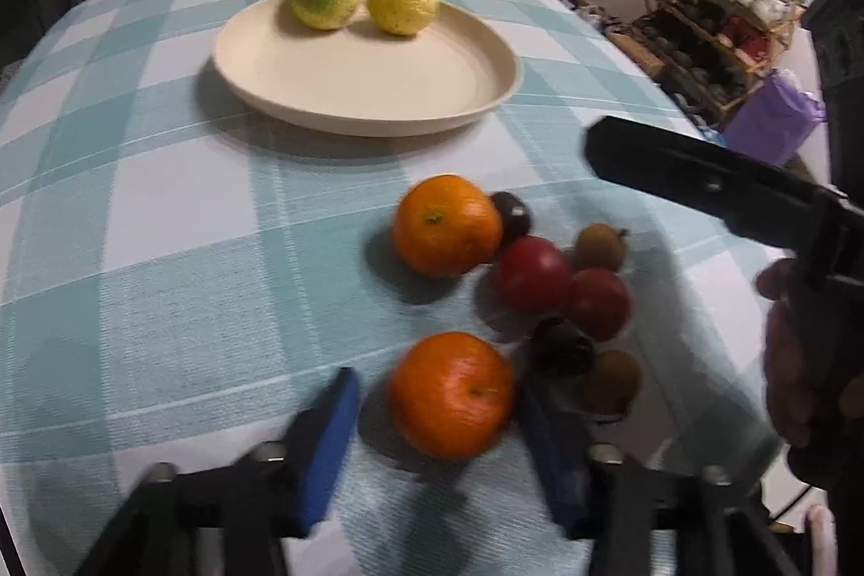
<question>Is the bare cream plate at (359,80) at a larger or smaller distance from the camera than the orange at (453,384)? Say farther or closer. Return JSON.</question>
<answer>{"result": "farther"}</answer>
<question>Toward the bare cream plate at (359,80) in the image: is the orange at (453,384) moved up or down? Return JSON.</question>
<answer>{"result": "up"}</answer>
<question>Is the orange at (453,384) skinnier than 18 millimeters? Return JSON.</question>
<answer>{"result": false}</answer>
